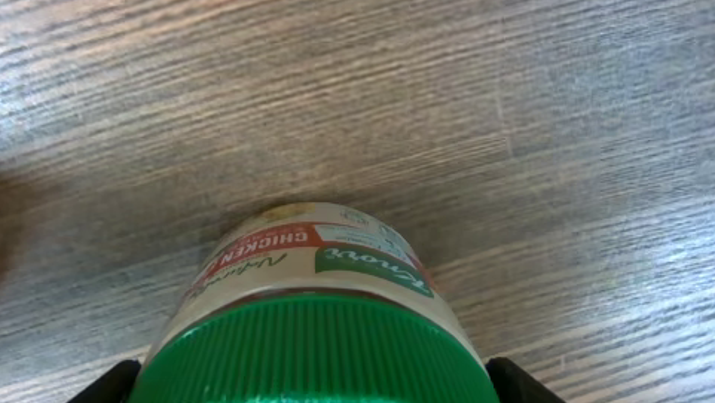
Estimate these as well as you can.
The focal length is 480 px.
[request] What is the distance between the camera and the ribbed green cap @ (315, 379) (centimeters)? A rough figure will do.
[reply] Roughly 5 centimeters.
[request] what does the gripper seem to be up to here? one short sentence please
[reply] it seems to be gripping or about to grip a container from above.
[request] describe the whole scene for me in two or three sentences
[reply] a container with a ribbed green lid sits at the bottom of the view, with a cream, red and green label that looks upside down from here. dark gripper tips show on either side of it. the surface behind it has a greyish brown wood grain look, with some shine on the right.
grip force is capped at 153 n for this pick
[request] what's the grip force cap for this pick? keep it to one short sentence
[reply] the grip force is capped at 153 n.
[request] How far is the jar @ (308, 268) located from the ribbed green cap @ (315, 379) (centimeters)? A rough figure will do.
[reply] 3 centimeters
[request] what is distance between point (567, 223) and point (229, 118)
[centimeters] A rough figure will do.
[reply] I'd say 10 centimeters.
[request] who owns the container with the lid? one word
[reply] unknown
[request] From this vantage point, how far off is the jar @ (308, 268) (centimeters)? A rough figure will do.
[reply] Somewhere near 8 centimeters.
